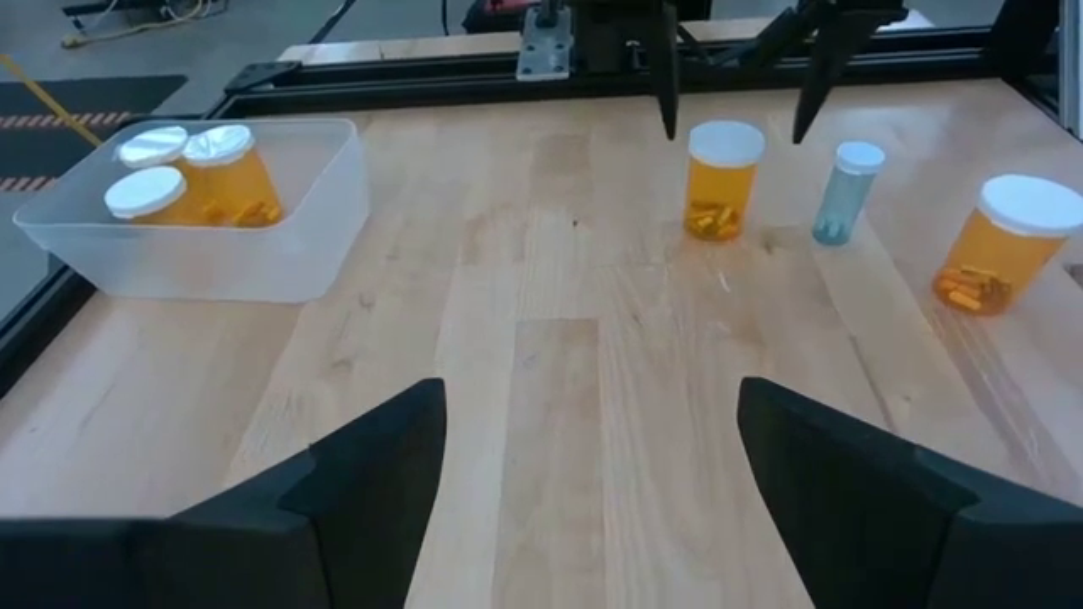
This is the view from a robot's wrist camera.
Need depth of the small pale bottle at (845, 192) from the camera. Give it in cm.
32.7
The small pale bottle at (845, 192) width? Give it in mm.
25
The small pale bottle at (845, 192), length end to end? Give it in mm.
65
